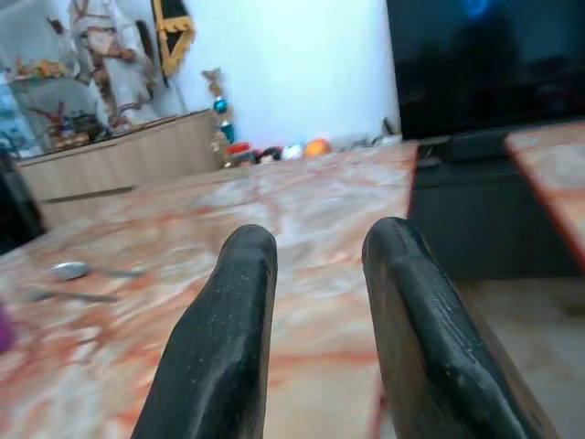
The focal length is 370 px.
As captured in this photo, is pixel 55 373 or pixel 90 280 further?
pixel 90 280

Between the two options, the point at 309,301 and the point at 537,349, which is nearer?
the point at 309,301

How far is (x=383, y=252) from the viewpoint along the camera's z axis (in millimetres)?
86

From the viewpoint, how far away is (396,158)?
82.8 centimetres

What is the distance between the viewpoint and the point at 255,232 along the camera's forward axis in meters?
0.095

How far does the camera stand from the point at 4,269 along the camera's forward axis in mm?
713

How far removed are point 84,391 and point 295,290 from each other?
0.708 ft

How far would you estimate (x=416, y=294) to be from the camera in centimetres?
6.7

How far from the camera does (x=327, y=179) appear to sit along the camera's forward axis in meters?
0.793

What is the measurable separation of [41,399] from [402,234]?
0.381 meters

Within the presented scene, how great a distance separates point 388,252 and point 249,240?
1.29 inches

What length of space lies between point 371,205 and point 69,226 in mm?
748

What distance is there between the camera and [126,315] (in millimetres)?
430

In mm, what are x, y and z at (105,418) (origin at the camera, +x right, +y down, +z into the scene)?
(-148, 157, 289)

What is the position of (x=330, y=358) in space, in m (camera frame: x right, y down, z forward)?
(0.029, 0.113, 0.297)

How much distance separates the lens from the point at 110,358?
1.186ft

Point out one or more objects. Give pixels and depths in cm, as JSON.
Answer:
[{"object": "spoon", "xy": [68, 272], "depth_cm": 57.2}]

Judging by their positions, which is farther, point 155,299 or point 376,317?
point 155,299
